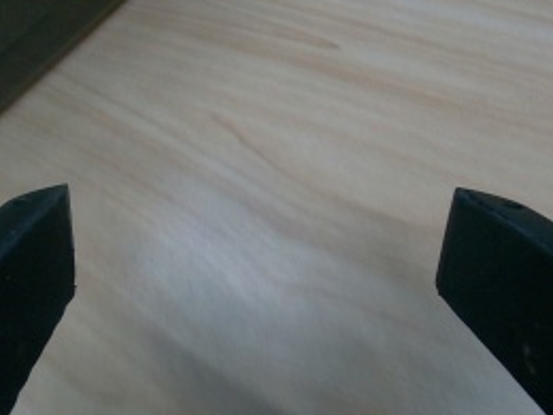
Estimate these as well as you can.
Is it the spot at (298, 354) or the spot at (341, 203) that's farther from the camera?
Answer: spot at (341, 203)
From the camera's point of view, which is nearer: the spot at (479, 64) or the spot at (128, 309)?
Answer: spot at (128, 309)
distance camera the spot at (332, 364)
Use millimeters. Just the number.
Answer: 121
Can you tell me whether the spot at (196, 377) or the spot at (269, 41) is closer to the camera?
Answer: spot at (196, 377)
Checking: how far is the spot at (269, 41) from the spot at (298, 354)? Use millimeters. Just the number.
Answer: 129
